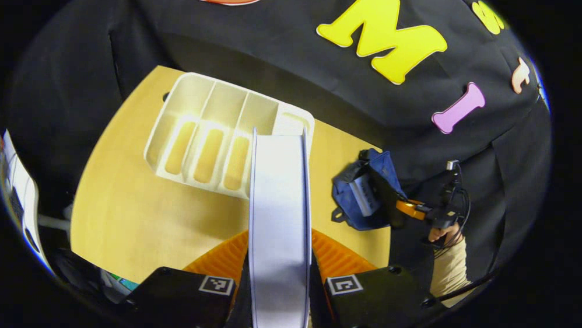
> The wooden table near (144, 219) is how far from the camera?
About 13.6 inches
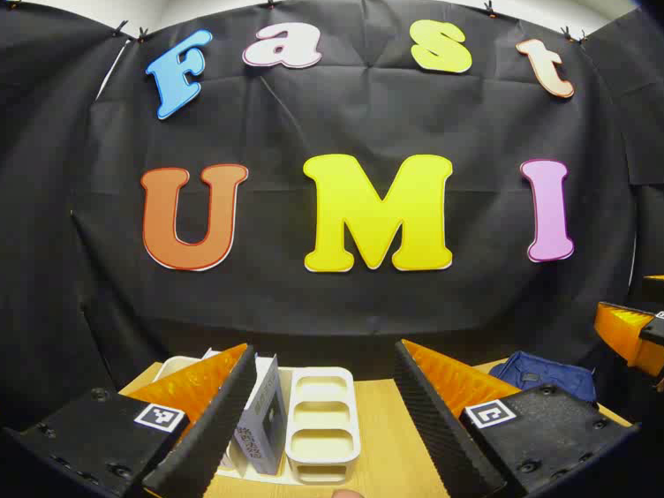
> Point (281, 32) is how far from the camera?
About 23.5 inches
